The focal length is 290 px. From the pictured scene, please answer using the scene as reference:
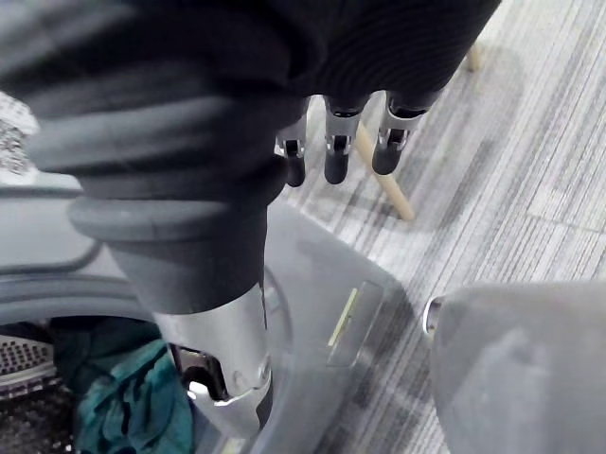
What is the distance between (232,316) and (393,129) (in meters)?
0.115

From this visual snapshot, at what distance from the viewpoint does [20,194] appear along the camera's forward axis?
14.5cm

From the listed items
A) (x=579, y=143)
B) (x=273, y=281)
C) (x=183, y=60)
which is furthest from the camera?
(x=579, y=143)

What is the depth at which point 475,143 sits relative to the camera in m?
0.542

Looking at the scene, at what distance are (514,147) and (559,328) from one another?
46.0 centimetres

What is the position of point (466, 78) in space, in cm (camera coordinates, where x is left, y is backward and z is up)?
(-35.3, -59.1, 32.6)

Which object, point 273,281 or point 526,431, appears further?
point 273,281

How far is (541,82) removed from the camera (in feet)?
1.679

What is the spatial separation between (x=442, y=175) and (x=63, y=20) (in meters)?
0.620

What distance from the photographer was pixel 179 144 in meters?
0.044

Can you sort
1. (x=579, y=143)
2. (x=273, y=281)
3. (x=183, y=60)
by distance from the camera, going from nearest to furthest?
(x=183, y=60) < (x=273, y=281) < (x=579, y=143)

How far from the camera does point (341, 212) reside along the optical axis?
2.156 feet

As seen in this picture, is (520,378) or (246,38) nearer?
(246,38)

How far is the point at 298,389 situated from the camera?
1.316ft

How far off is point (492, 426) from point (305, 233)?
223 millimetres

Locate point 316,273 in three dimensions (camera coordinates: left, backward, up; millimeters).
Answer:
(-27, -357, -46)

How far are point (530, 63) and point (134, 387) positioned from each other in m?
0.808

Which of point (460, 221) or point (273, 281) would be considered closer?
point (273, 281)

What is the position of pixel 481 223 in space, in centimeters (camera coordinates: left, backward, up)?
(-32.2, -49.6, 2.3)

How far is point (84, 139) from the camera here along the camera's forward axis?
45mm

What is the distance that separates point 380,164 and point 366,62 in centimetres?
11.0

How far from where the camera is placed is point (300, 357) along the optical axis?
0.379 m

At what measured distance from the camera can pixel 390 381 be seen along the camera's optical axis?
493 millimetres
